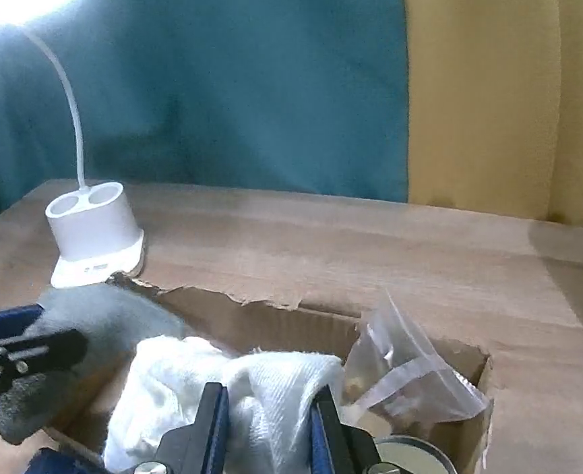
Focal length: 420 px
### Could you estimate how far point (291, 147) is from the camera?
roughly 47.0 centimetres

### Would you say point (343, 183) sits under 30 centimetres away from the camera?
no

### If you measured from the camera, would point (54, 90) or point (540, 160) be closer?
point (540, 160)

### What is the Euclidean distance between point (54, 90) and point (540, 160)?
roughly 62.7 centimetres

